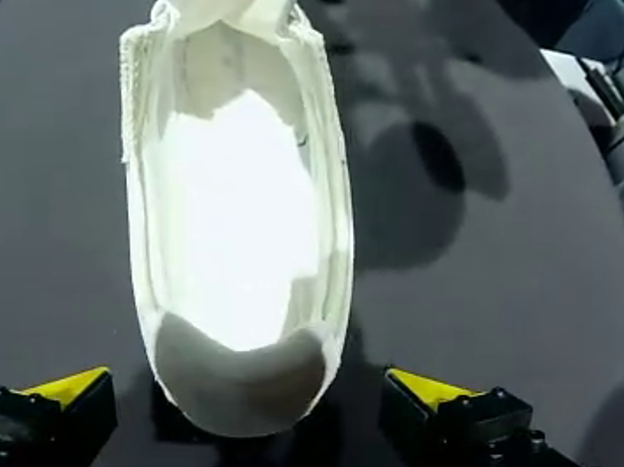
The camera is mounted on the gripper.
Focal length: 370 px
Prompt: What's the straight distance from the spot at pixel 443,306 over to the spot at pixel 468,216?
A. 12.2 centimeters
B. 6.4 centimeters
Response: B. 6.4 centimeters

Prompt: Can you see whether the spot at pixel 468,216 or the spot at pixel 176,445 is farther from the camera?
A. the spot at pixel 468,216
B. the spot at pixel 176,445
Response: A. the spot at pixel 468,216

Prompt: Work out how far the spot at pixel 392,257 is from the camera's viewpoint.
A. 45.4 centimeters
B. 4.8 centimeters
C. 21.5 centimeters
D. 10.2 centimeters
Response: C. 21.5 centimeters

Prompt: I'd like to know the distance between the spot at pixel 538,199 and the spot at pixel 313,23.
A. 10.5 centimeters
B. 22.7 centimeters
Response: B. 22.7 centimeters

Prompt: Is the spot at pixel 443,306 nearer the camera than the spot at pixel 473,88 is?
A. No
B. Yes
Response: B. Yes

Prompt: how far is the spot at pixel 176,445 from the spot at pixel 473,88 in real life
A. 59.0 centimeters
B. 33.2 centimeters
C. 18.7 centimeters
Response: B. 33.2 centimeters

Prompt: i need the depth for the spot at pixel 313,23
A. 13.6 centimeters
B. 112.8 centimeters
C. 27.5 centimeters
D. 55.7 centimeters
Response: C. 27.5 centimeters

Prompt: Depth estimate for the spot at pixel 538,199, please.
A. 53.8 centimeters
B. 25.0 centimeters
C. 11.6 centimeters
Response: B. 25.0 centimeters

